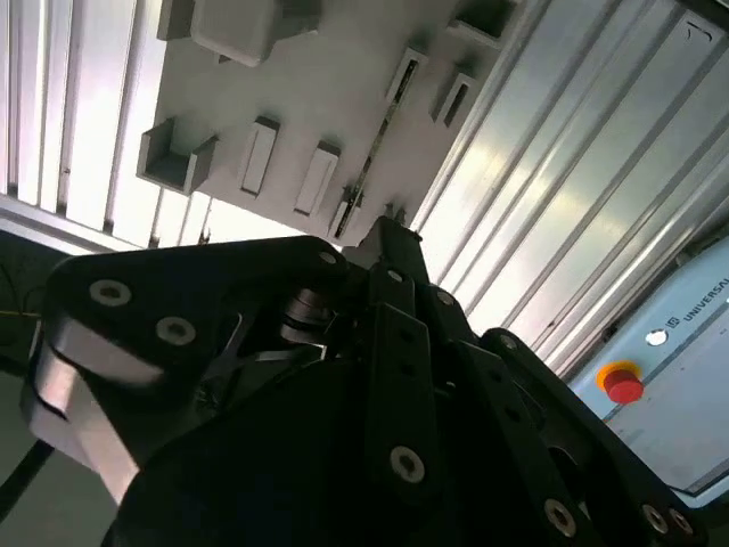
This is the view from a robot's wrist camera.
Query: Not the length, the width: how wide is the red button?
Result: Roughly 2.7 centimetres
